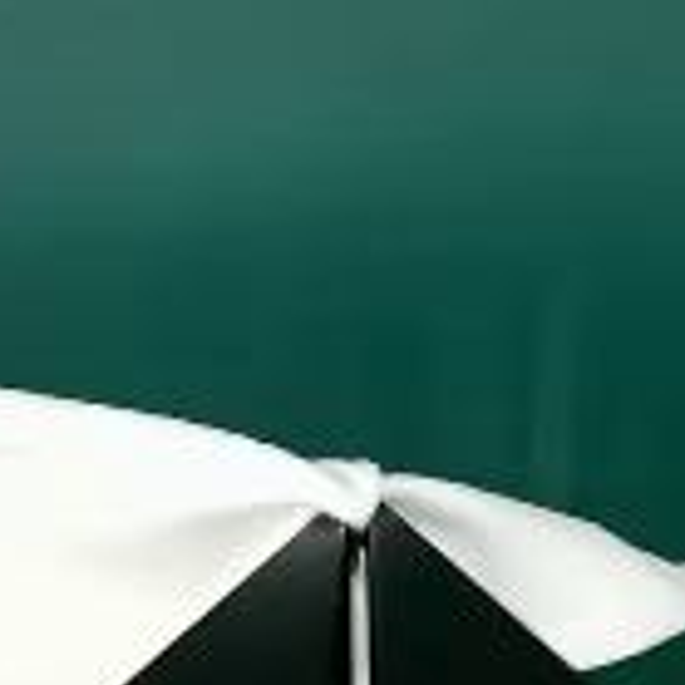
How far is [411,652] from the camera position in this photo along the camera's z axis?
0.12 m

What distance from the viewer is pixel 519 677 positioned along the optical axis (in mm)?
111

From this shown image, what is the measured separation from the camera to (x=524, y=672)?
112 mm

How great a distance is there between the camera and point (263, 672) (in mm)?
110

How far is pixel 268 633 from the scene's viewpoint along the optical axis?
120mm

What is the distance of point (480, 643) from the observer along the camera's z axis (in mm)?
120

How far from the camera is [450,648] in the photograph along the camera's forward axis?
118 mm
